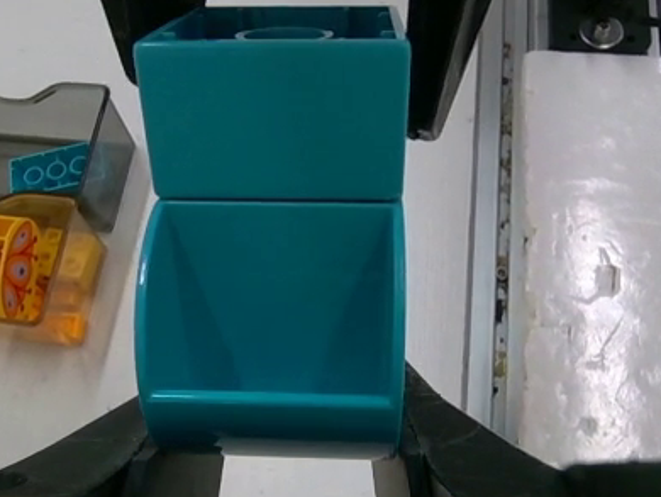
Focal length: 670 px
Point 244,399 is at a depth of 3.3 in.
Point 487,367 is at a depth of 16.0 in.
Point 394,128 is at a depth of 3.2 in.
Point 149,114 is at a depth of 3.2 in.
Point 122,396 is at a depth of 16.0 in.
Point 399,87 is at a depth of 3.1 in.
